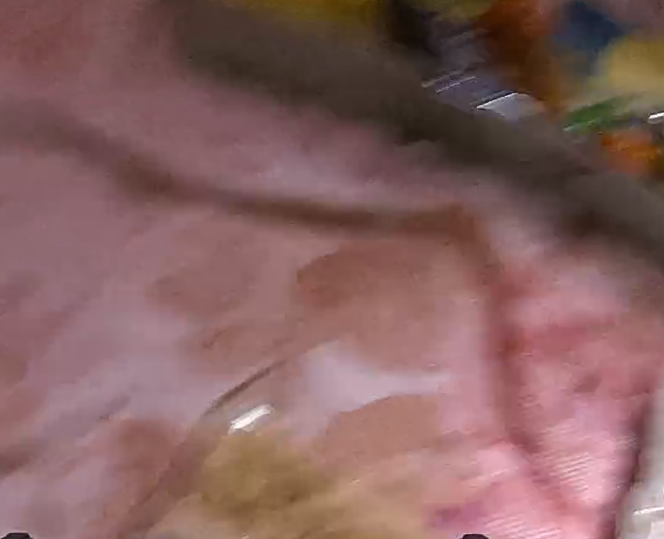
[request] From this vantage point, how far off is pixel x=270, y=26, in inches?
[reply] 10.4 in
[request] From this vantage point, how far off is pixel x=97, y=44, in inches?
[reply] 10.3 in
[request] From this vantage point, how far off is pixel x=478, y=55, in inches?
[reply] 12.9 in
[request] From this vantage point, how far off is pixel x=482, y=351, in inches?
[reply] 9.8 in
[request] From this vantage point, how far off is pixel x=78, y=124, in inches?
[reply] 8.6 in
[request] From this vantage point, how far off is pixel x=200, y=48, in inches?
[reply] 11.3 in
